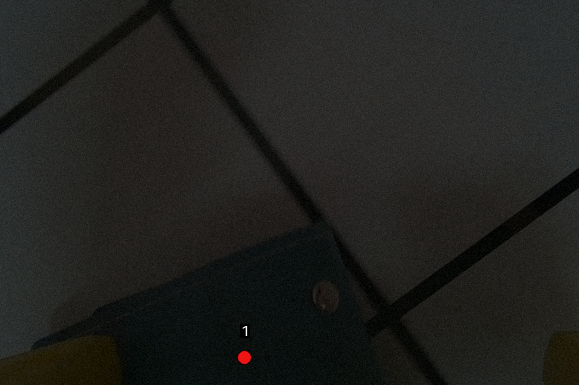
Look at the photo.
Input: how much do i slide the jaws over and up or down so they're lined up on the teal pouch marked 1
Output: 19 millimeters to the left, then 1 millimeter down
